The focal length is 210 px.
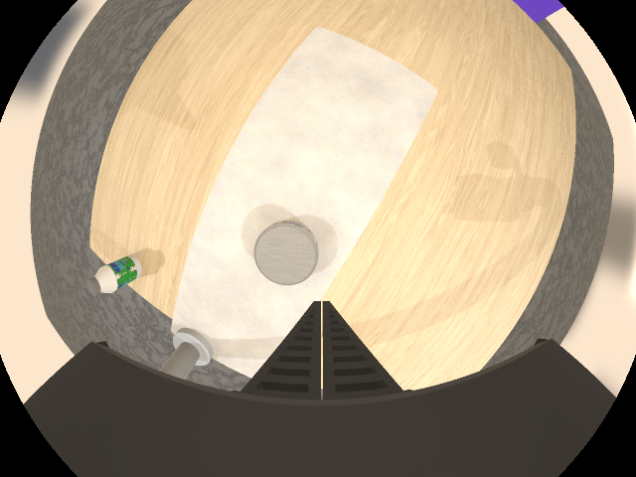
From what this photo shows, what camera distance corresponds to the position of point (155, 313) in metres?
1.20

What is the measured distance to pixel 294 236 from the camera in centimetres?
25.9

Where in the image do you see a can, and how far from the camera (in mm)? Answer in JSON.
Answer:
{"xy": [286, 252], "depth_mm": 264}

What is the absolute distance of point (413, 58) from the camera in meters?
0.23

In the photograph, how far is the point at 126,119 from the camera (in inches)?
9.71

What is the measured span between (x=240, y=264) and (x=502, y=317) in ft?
1.86

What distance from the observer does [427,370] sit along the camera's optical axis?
14.06 inches

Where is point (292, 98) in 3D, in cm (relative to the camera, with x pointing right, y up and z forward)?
(-3.6, 19.8, 25.2)

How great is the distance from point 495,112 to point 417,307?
0.40m

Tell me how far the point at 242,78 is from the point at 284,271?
11.77 inches

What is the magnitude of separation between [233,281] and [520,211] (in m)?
0.56

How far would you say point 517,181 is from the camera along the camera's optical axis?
0.27 m

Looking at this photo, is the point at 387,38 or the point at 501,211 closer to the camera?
the point at 387,38

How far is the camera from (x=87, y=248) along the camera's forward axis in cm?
110.6

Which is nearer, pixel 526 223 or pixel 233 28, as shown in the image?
pixel 233 28

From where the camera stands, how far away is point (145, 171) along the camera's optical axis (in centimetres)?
27.2

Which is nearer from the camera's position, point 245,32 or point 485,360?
point 245,32

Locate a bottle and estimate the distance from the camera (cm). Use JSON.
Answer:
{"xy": [115, 275], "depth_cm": 24.0}

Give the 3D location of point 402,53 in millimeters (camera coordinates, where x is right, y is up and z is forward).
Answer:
(139, 302, 229)
